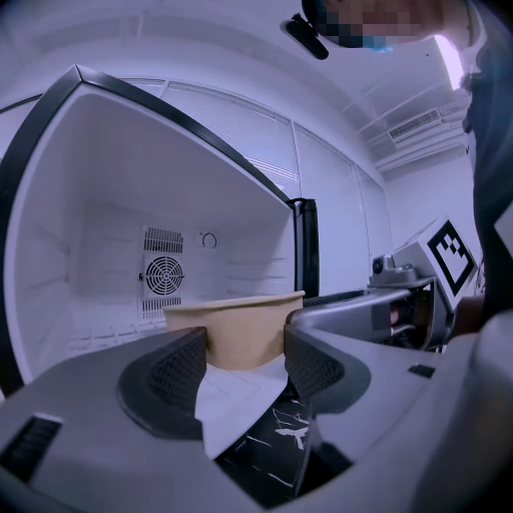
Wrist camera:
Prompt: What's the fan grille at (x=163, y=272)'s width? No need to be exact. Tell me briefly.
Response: 0.08 m wide.

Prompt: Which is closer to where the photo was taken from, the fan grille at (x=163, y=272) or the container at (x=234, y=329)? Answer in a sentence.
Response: I'd say the container.

